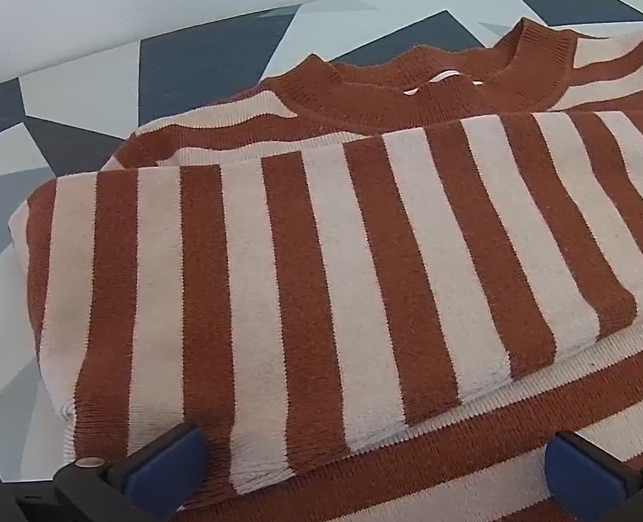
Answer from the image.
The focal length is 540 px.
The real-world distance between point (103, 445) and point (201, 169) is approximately 11cm.
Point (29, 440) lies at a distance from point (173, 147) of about 13cm.
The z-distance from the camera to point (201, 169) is 21cm.
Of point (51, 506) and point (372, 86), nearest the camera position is point (51, 506).
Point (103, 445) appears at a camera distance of 14cm.
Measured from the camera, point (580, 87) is 25cm away.
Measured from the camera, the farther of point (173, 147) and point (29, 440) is point (173, 147).
